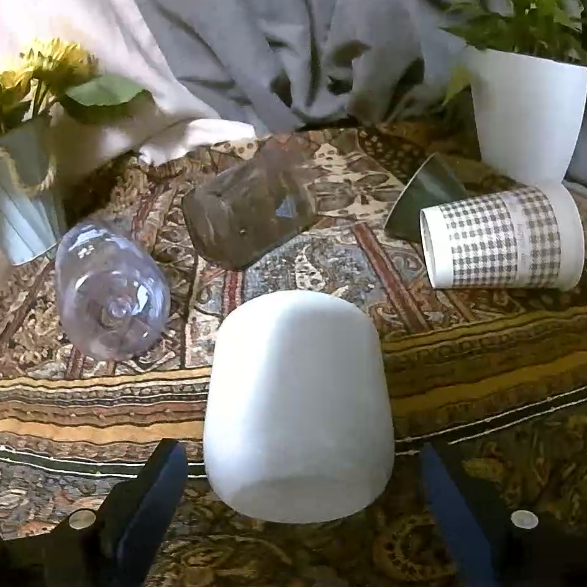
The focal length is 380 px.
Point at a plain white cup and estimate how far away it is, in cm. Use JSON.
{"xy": [297, 404], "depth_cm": 10.8}
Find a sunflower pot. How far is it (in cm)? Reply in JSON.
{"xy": [9, 189], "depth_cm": 30.9}
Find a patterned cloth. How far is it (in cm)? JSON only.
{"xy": [524, 357], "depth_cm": 18.1}
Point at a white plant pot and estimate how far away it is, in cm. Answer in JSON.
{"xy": [524, 109], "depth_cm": 27.7}
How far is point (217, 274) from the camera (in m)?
0.278
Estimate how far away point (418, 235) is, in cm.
25.7
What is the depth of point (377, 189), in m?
0.358
